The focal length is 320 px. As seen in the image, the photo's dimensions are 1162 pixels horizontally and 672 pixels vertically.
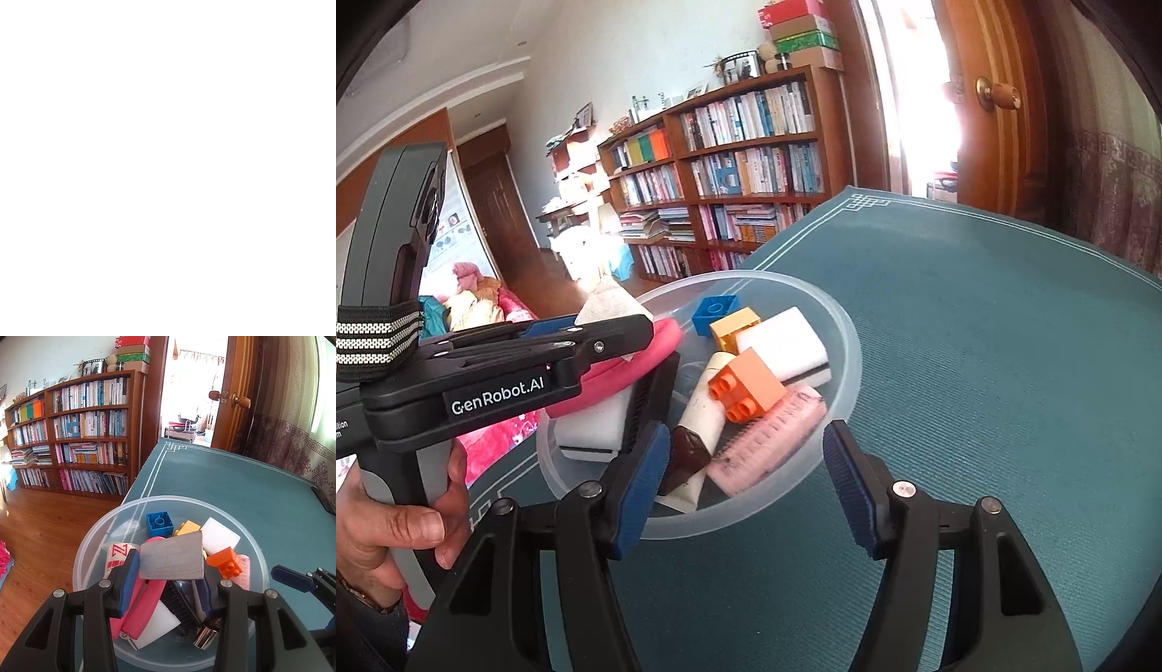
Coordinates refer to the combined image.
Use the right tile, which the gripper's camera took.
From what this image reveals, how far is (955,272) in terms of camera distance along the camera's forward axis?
242 mm

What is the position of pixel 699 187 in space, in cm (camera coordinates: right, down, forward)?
(-23.4, -76.4, 139.9)

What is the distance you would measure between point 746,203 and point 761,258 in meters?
1.056

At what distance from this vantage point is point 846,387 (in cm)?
14.7

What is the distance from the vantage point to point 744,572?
0.111 metres

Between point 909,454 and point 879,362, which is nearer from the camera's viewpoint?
point 909,454

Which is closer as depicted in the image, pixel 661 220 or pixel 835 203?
pixel 835 203

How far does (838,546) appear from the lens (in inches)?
4.36

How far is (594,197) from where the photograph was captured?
2.010 m

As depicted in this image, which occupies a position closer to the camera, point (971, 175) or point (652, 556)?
point (652, 556)

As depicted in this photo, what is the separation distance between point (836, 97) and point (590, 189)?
6.483ft

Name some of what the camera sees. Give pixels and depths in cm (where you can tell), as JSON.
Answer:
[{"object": "white sponge", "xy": [783, 343]}, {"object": "clear plastic bowl", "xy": [846, 331]}, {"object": "yellow brick", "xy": [734, 325], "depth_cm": 19.6}, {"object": "orange brick", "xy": [750, 384], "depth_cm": 15.2}, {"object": "pink ruler", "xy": [768, 437]}, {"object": "brown bottle", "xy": [688, 455], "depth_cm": 13.7}]

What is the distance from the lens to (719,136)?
3.693ft

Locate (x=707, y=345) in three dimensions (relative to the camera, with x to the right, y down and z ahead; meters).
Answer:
(-0.028, 0.001, 0.220)

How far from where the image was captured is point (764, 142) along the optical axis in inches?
39.74

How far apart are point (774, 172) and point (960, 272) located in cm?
104.0

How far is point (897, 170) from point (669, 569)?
1.380 m

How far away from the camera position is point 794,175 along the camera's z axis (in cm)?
104.8
